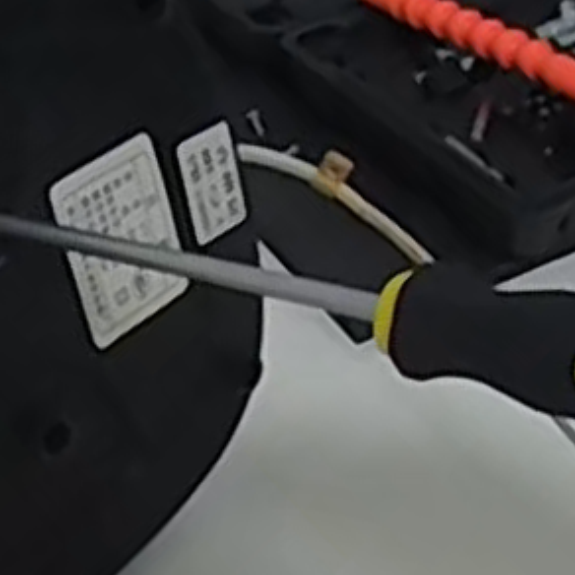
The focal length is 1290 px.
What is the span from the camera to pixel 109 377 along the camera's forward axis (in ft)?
1.17

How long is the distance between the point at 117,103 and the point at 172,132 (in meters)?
0.02

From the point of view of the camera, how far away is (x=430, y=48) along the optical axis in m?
0.57

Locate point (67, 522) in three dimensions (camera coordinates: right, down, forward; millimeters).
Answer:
(-59, 64, 357)

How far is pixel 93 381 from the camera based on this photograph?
0.35m

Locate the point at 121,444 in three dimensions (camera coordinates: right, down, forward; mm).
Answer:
(-46, 44, 367)

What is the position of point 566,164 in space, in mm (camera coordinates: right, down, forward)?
(110, -49, 503)

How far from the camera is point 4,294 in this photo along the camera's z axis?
1.067 ft

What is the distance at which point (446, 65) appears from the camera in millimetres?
567

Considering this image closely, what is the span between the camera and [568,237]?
478 millimetres

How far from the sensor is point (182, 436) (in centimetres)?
38.3

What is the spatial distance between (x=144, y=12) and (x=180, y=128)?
36 mm

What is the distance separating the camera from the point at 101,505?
0.36 metres

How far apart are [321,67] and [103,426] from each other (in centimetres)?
22.9

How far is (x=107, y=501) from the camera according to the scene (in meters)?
0.37
